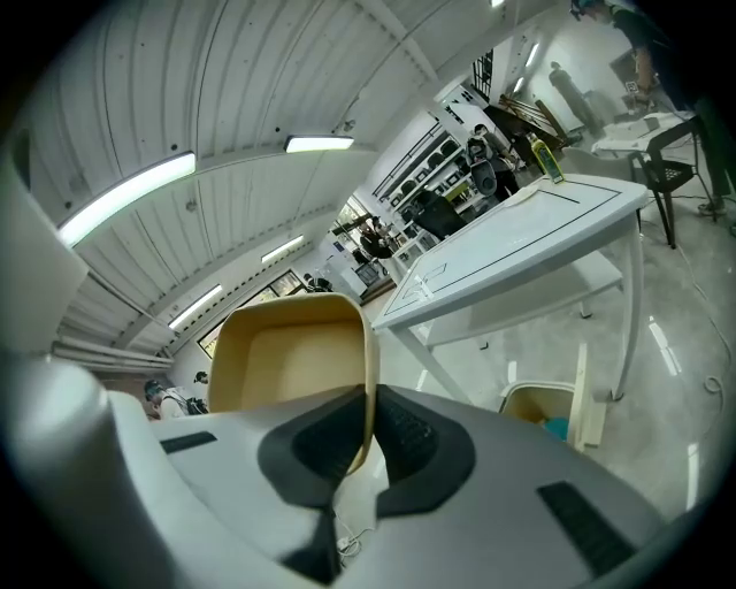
Operator: The spot at column 413, row 180 is how far from the camera?
Robot: Around 2.94 metres.
Operator: Which of these two is further from the camera: the spot at column 510, row 323, the spot at column 219, row 273?
Robot: The spot at column 219, row 273.
Operator: In this picture, how far from the camera is the spot at column 353, row 292?
Robot: Around 5.92 metres.
Operator: how far away is the spot at column 515, row 410 from the camera in this shot
Robot: Around 0.43 metres.
Operator: At what distance from the camera does the spot at column 380, row 246 appear?
Robot: Around 3.22 metres.
